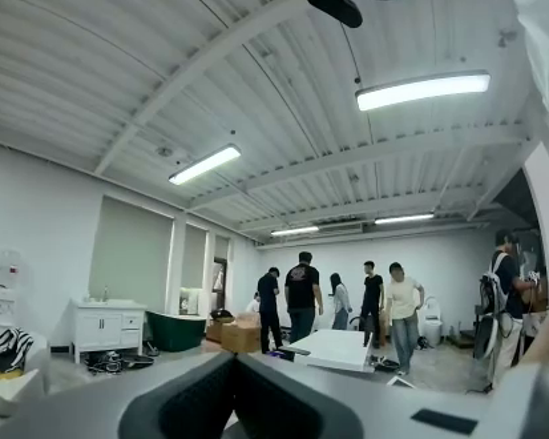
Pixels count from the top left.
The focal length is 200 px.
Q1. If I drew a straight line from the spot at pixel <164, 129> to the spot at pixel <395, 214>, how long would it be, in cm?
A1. It comes to 453 centimetres.

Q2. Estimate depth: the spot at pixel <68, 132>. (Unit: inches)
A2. It's 65 inches away.

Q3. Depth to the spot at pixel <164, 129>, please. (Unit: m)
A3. It's roughly 2.07 metres from the lens.

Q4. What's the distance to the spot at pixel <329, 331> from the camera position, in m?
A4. Somewhere near 2.42 metres.

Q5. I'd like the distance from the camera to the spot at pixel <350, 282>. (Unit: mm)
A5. 4540 millimetres.

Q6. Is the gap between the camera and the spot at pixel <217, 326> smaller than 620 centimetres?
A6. yep

